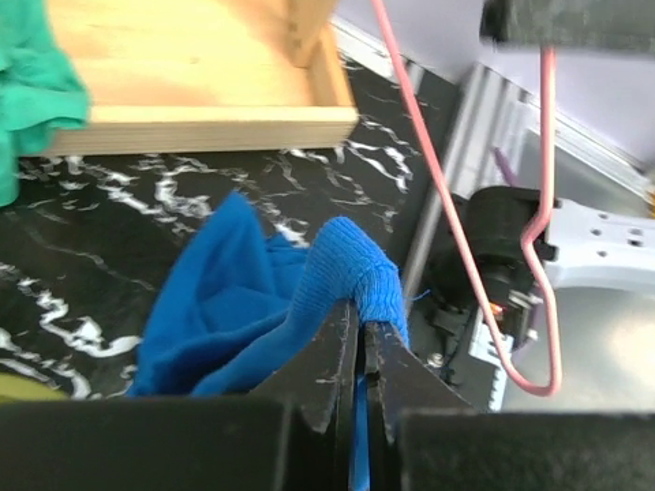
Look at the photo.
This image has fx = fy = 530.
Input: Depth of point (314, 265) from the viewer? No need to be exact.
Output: Approximately 16cm
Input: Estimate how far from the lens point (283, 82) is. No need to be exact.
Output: Approximately 56cm
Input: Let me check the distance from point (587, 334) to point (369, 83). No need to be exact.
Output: Approximately 38cm
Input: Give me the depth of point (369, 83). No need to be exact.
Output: Approximately 61cm
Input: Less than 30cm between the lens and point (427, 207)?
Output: No
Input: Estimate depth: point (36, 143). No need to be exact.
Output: Approximately 43cm
